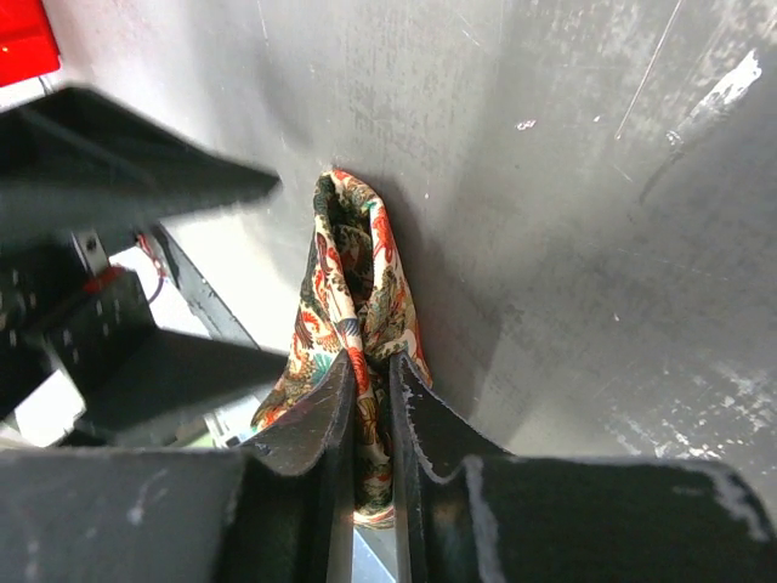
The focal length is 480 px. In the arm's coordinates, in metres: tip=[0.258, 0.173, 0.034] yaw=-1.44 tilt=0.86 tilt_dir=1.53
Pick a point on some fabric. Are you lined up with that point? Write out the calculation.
Fabric: at (357, 309)
Going straight down, the gripper lands at: (430, 324)
Error right in the image: about -0.009 m
Error up in the image: about 0.015 m
Image right, in the arm's axes = (cos(yaw), sin(yaw)) = (cos(-1.44), sin(-1.44)) = (0.130, -0.991)
Image up, in the arm's axes = (-sin(yaw), cos(yaw)) = (0.991, 0.130)
Move = error right * image right + error up * image up = -0.009 * (0.130, -0.991) + 0.015 * (0.991, 0.130) = (0.014, 0.011) m
Target = tip + move = (0.258, 0.173) + (0.014, 0.011) = (0.272, 0.184) m
Length of the move = sqrt(0.014^2 + 0.011^2) = 0.018 m
Lined up (within 0.02 m)? 0.018 < 0.02, so yes
